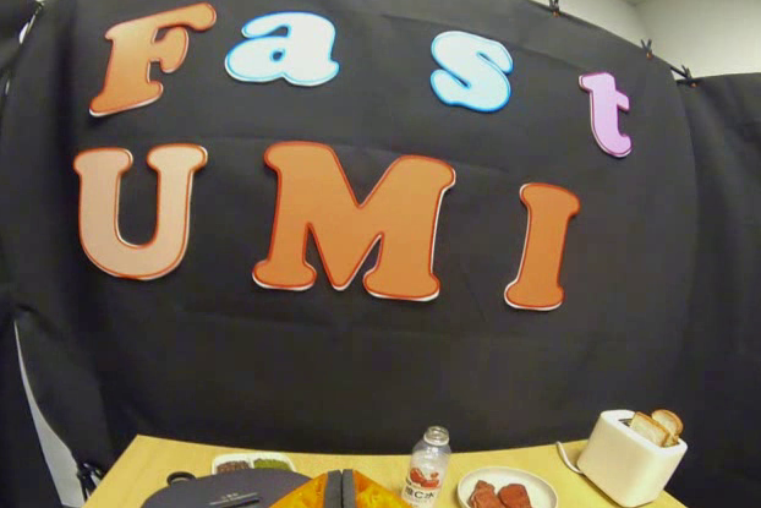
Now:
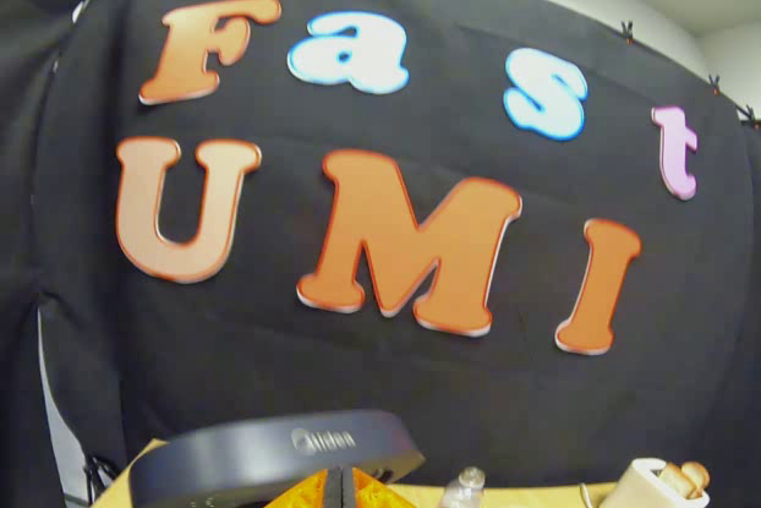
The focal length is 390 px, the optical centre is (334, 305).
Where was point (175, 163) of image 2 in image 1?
[128, 170]
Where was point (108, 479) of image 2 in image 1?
[98, 480]
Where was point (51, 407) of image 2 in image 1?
[38, 416]
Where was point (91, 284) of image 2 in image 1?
[61, 292]
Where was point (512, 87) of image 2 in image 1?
[438, 68]
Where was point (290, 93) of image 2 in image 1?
[229, 94]
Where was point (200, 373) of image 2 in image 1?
[173, 365]
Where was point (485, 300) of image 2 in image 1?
[430, 267]
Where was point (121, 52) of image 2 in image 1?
[69, 68]
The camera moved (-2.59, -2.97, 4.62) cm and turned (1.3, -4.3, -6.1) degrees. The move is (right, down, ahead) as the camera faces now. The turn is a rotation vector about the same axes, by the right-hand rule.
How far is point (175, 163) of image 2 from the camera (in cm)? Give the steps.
In image 1: (128, 170)
Lens distortion: too large to triangulate
Depth ≈ 64.2 cm
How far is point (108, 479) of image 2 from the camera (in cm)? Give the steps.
In image 1: (98, 480)
Lens distortion: too large to triangulate
Depth ≈ 95.6 cm
